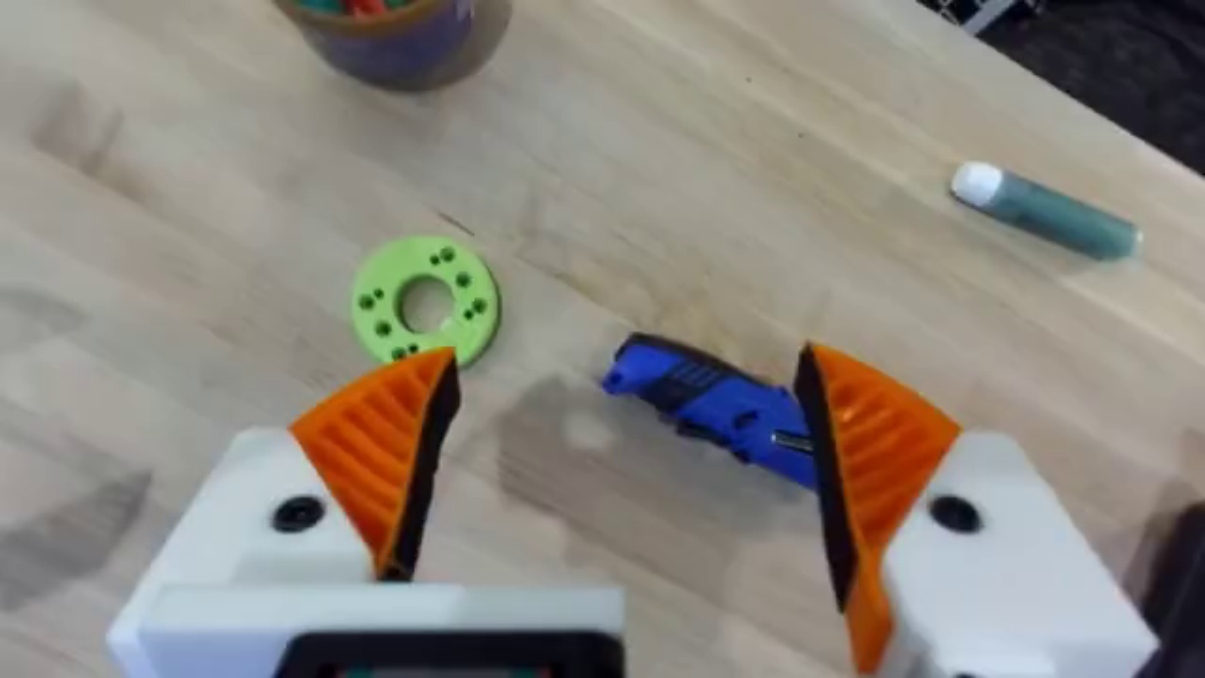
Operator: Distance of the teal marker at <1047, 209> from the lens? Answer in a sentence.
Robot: From the lens, the teal marker at <1047, 209> is about 18.8in away.
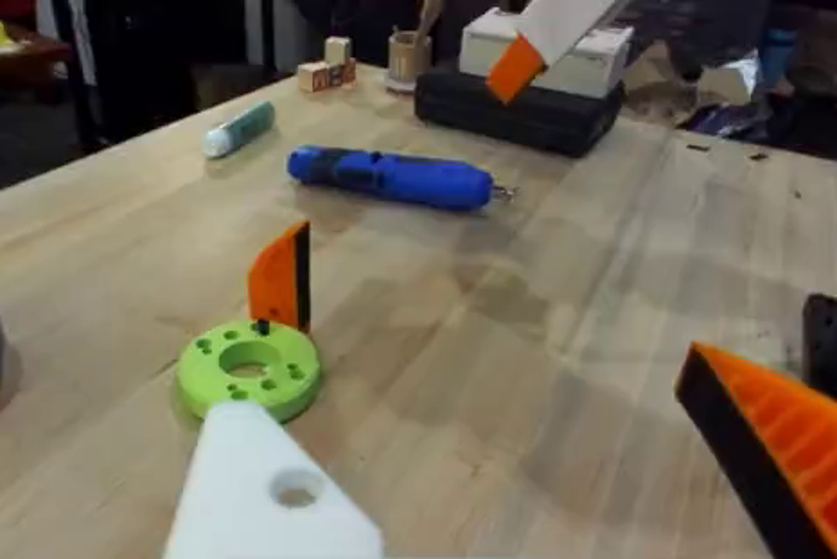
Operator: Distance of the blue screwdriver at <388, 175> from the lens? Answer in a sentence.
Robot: From the lens, the blue screwdriver at <388, 175> is about 24.8in away.
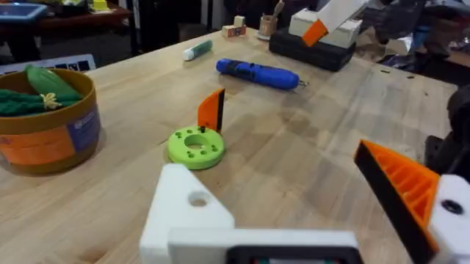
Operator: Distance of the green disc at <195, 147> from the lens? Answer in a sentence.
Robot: From the lens, the green disc at <195, 147> is about 17.1in away.
